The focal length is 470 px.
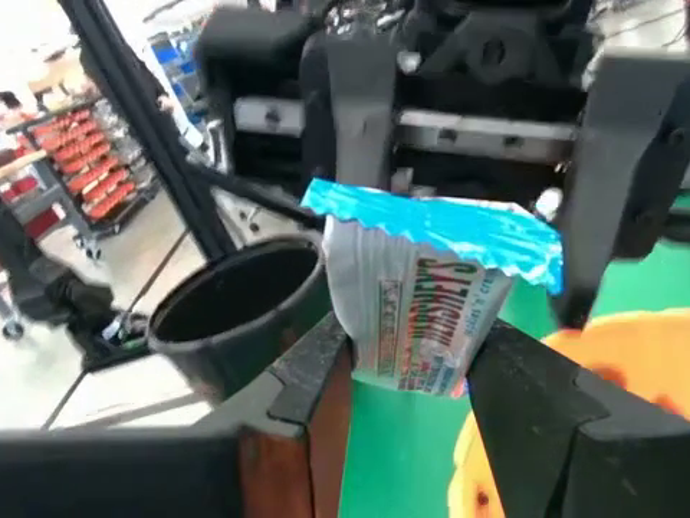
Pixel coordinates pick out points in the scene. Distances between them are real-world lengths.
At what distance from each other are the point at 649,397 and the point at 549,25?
208 millimetres

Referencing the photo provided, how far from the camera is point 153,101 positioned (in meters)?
0.51

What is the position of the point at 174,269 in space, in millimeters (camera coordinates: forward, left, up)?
(3242, 1166, -73)

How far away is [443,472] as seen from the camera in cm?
34.7

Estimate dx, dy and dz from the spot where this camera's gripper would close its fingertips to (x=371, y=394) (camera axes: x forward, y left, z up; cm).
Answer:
(33.6, -1.2, -11.1)

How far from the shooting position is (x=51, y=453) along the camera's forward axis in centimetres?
3.6

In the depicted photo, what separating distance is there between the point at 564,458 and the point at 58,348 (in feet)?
11.21

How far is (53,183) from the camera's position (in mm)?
3907

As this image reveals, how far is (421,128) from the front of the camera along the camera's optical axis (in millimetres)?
149

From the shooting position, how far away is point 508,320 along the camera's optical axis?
0.46 m

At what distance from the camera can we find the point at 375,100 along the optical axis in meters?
0.13

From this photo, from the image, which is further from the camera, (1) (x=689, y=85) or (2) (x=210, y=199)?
(2) (x=210, y=199)

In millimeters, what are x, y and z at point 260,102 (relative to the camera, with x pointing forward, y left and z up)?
(162, 29, 54)

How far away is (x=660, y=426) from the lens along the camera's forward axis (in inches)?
2.33

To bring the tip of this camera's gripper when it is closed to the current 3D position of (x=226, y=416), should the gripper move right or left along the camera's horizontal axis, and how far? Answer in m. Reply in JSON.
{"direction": "left", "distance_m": 0.029}

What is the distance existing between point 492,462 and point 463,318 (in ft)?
0.10

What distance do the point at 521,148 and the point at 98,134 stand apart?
16.615 ft

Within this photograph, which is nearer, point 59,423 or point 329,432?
point 329,432

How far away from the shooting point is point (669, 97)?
4.29 inches

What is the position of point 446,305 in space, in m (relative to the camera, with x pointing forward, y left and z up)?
(0.080, -0.018, -0.008)

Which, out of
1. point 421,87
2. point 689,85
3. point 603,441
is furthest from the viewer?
point 421,87

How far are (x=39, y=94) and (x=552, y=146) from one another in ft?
16.22

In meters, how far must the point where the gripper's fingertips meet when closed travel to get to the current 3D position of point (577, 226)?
0.05

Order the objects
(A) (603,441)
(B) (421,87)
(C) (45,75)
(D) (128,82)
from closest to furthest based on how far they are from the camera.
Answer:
(A) (603,441) < (B) (421,87) < (D) (128,82) < (C) (45,75)

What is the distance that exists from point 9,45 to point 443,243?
5064mm

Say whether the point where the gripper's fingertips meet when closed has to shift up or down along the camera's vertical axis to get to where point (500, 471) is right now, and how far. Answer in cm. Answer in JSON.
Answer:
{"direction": "down", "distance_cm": 2.0}

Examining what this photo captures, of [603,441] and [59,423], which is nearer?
[603,441]
